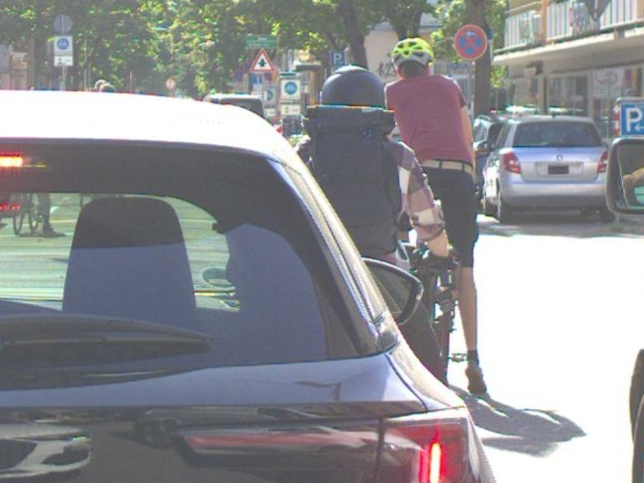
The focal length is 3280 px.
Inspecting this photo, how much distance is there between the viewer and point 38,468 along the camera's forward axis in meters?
4.53

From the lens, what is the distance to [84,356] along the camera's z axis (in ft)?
15.2

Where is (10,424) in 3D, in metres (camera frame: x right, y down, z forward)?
(-0.43, 0.25, 4.54)

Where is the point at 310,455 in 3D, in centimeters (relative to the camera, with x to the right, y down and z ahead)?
(-2, 30, 459)

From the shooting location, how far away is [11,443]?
454 centimetres

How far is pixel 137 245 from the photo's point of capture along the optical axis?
16.1ft

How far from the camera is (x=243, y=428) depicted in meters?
4.67

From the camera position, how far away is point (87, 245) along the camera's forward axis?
4.90m

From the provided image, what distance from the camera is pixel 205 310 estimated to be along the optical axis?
4793mm

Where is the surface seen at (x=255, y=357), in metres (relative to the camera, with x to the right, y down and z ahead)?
(-0.10, 0.17, 4.76)

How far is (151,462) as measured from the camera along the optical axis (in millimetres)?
4454

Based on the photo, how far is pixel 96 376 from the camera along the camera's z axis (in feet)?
15.3
